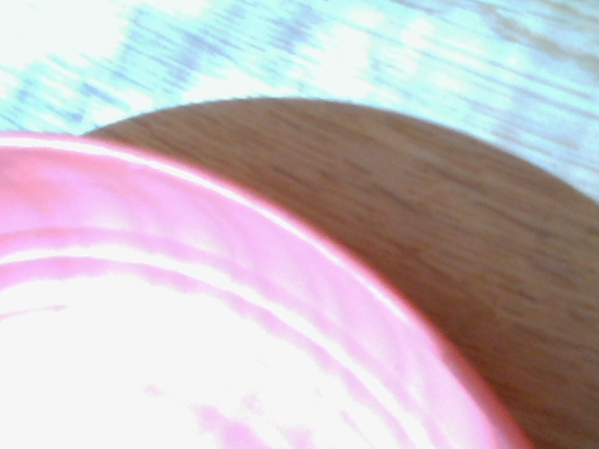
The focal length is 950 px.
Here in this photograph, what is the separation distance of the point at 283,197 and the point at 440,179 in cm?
2.7

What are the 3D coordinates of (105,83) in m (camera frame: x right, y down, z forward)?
(-0.035, -0.025, 0.171)

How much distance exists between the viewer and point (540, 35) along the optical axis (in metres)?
0.147

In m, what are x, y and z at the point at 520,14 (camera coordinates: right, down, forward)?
(0.034, -0.032, 0.148)

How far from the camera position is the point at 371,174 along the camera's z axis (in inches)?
6.11

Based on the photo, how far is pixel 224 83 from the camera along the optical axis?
6.43 inches

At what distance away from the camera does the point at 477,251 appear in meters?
0.150

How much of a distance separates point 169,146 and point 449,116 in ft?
0.161

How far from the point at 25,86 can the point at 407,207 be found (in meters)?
0.075

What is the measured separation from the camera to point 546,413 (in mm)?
146

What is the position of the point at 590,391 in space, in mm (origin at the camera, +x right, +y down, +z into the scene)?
(44, 25, 144)

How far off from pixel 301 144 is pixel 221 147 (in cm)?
1.4

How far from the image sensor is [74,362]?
0.172m

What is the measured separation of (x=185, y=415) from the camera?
16.4 cm

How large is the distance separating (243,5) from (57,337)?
2.68 inches

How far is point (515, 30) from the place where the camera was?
148mm

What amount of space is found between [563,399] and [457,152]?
0.042 metres

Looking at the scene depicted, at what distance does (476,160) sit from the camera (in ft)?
0.492
